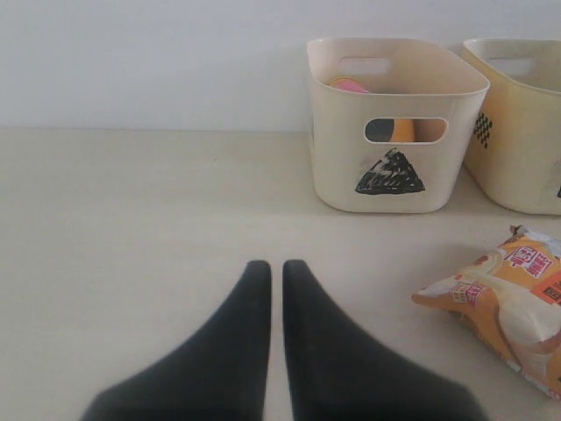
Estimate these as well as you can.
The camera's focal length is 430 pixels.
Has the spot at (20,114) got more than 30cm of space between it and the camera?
yes
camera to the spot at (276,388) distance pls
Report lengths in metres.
0.300m
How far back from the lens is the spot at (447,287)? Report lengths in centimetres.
33.7cm
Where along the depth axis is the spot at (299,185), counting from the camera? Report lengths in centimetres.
54.5cm
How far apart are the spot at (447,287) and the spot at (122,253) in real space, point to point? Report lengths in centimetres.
29.7cm
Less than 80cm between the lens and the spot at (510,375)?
yes
